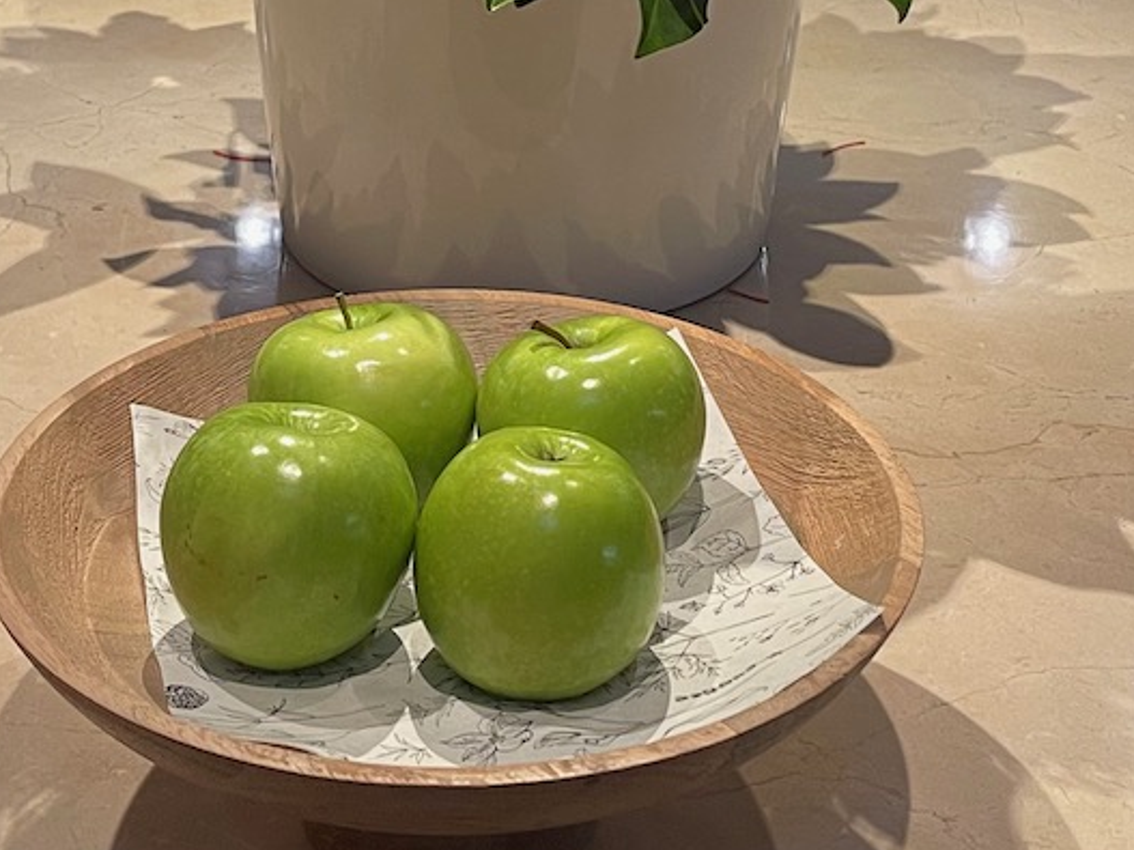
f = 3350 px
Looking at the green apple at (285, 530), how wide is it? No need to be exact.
8 cm

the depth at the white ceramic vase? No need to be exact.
133 cm

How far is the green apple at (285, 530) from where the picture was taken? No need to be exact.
100 cm

